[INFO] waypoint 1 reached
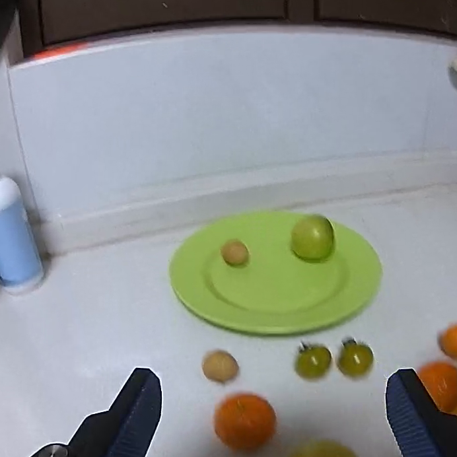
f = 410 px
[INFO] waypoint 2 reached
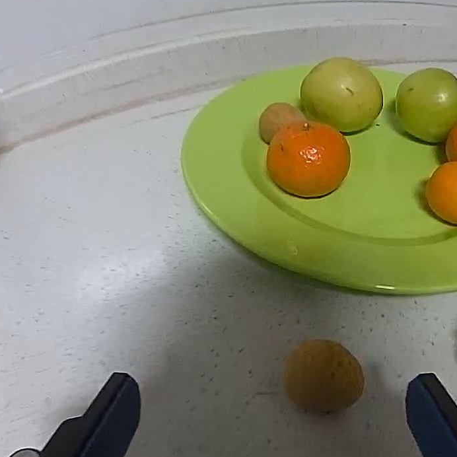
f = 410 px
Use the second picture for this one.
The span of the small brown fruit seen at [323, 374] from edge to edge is 1.1 in.
